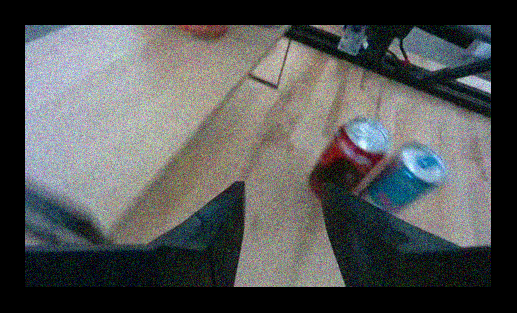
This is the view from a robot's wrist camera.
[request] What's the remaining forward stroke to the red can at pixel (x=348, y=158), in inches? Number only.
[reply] 6.6
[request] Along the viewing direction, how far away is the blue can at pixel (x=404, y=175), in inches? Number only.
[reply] 10.1
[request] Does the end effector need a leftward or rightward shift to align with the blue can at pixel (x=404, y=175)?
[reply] right
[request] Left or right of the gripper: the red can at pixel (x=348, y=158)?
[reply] right
